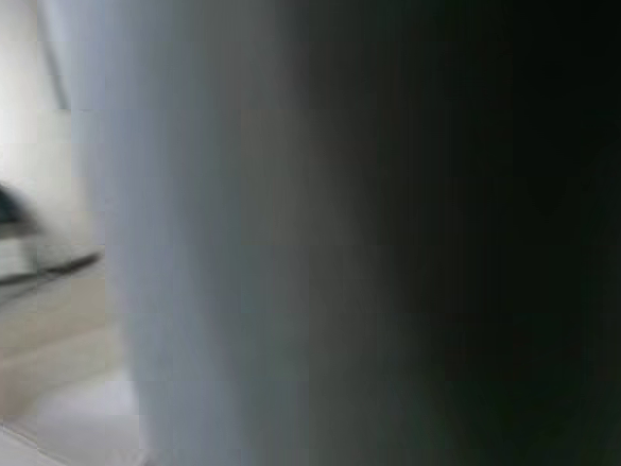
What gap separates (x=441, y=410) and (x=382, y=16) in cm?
4.4

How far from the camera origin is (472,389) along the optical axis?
5.0 cm

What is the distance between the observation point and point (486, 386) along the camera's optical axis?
50 mm

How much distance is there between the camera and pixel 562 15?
0.038 m

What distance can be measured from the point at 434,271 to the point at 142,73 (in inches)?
1.96

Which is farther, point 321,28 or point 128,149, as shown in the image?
point 128,149

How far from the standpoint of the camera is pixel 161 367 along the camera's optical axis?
62 mm

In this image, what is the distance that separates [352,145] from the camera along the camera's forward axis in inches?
1.72

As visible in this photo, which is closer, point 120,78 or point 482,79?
point 482,79

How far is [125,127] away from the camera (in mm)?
69

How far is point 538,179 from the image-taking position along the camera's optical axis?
43mm

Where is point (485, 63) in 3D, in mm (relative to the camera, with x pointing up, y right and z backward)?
(16, 16, -40)

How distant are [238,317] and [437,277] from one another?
0.023 m

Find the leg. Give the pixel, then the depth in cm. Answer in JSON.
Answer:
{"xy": [182, 229], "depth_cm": 4.7}

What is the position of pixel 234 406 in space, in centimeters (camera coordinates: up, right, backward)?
(-2.1, -0.9, -5.3)

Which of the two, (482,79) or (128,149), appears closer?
(482,79)

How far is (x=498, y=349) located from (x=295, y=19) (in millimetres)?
42

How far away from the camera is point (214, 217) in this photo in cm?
4.5
